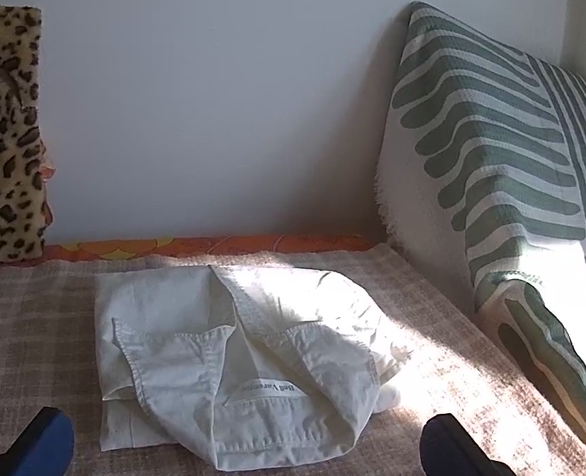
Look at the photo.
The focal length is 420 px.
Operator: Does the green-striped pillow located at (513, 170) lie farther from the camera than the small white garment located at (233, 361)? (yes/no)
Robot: Yes.
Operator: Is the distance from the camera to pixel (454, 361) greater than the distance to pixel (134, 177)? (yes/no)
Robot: No.
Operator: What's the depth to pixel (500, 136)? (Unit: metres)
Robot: 0.571 metres.
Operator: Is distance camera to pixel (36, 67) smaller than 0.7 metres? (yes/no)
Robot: Yes.
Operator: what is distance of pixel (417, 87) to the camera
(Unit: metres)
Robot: 0.630 metres.
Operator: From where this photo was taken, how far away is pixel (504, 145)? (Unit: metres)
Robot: 0.569 metres.
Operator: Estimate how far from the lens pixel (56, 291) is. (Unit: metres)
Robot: 0.397 metres.
